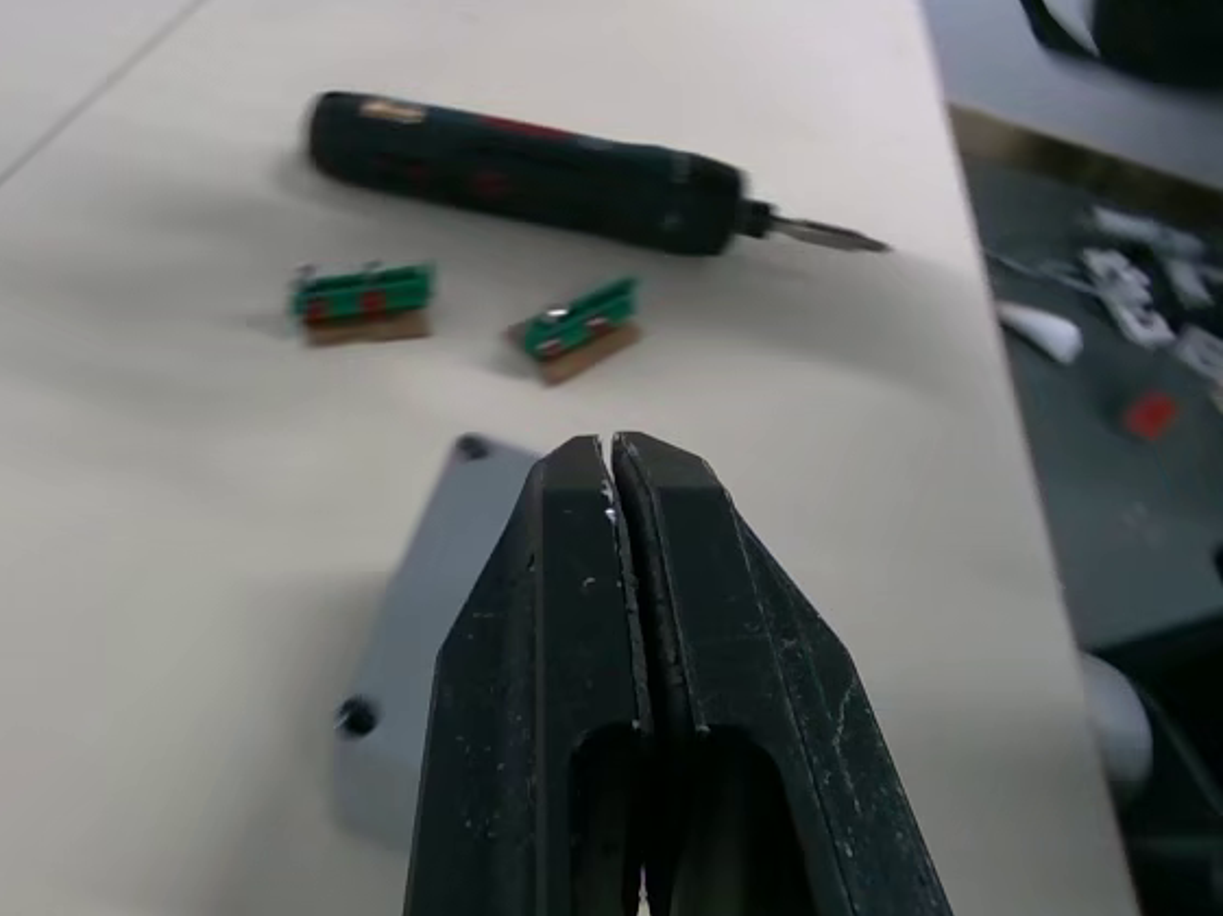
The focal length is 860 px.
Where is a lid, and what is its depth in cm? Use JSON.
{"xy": [402, 624], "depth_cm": 16.4}
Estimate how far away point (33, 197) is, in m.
0.299
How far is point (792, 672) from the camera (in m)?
0.063
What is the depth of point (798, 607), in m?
0.068
